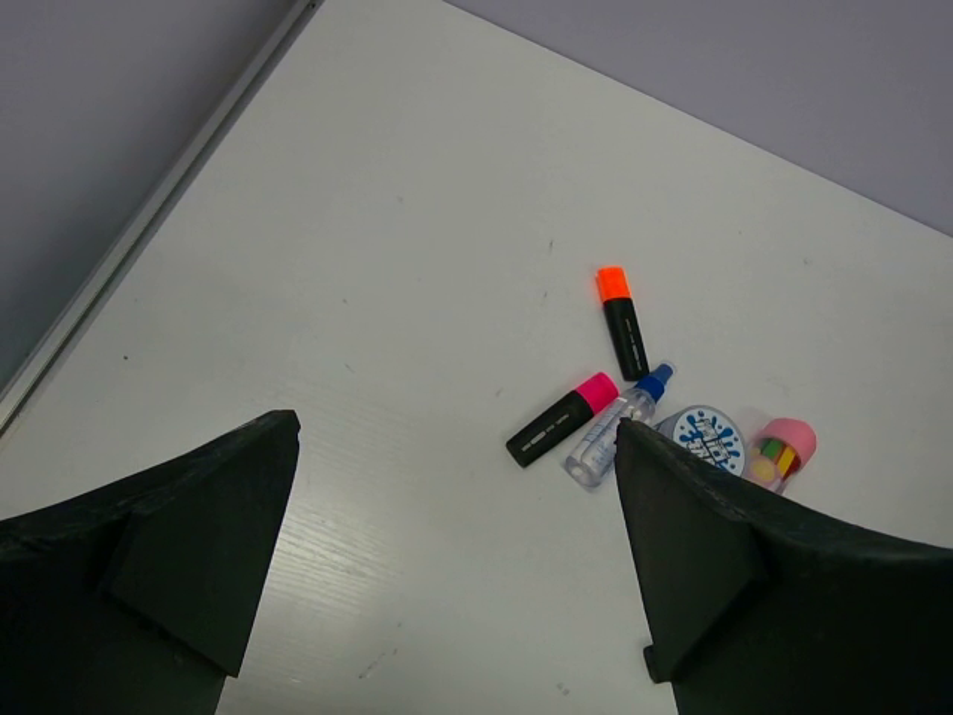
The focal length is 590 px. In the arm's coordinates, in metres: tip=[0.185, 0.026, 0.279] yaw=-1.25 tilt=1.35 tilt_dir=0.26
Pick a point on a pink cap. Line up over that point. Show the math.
Pink cap: at (795, 432)
Spot straight below the gripper: (354, 563)
Gap right in the image: about 0.340 m
Gap up in the image: about 0.110 m
Image right, in the arm's axes = (cos(yaw), sin(yaw)) = (cos(-1.25), sin(-1.25)) = (0.315, -0.949)
Image up, in the arm's axes = (-sin(yaw), cos(yaw)) = (0.949, 0.315)
Move = gap right * image right + gap up * image up = 0.340 * (0.315, -0.949) + 0.110 * (0.949, 0.315) = (0.211, -0.288) m
Target = tip + move = (0.185, 0.026) + (0.211, -0.288) = (0.396, -0.262) m
Distance to move = sqrt(0.211^2 + (-0.288)^2) = 0.357 m
Lined up before the move (within 0.02 m)? 0.357 >= 0.02, so no
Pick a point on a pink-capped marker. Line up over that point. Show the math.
Pink-capped marker: at (593, 395)
Spot straight below the gripper: (354, 563)
Gap right in the image: about 0.171 m
Gap up in the image: about 0.132 m
Image right, in the arm's axes = (cos(yaw), sin(yaw)) = (cos(-1.25), sin(-1.25)) = (0.315, -0.949)
Image up, in the arm's axes = (-sin(yaw), cos(yaw)) = (0.949, 0.315)
Move = gap right * image right + gap up * image up = 0.171 * (0.315, -0.949) + 0.132 * (0.949, 0.315) = (0.179, -0.121) m
Target = tip + move = (0.185, 0.026) + (0.179, -0.121) = (0.364, -0.095) m
Distance to move = sqrt(0.179^2 + (-0.121)^2) = 0.216 m
Lined up before the move (within 0.02 m)? 0.216 >= 0.02, so no
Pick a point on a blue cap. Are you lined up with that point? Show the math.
Blue cap: at (652, 383)
Spot straight below the gripper: (354, 563)
Gap right in the image: about 0.222 m
Gap up in the image: about 0.146 m
Image right, in the arm's axes = (cos(yaw), sin(yaw)) = (cos(-1.25), sin(-1.25)) = (0.315, -0.949)
Image up, in the arm's axes = (-sin(yaw), cos(yaw)) = (0.949, 0.315)
Move = gap right * image right + gap up * image up = 0.222 * (0.315, -0.949) + 0.146 * (0.949, 0.315) = (0.208, -0.165) m
Target = tip + move = (0.185, 0.026) + (0.208, -0.165) = (0.393, -0.139) m
Distance to move = sqrt(0.208^2 + (-0.165)^2) = 0.265 m
Lined up (within 0.02 m)? 0.265 >= 0.02, so no
